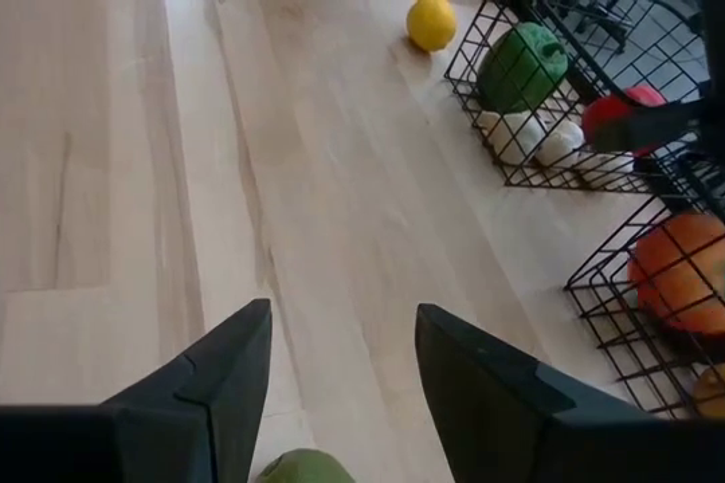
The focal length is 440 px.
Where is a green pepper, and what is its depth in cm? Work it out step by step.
Pixel: (520, 66)
Endpoints: (493, 45), (546, 98)
Apparent size = √((546 − 493)² + (98 − 45)²) = 75 px
Actual size ≈ 7.6 cm
Depth = focal length × actual size / apparent size = 440 × 7.6 / 75 = 44.6 cm
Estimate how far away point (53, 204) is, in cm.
24.6
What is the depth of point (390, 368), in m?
0.261
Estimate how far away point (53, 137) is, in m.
0.270
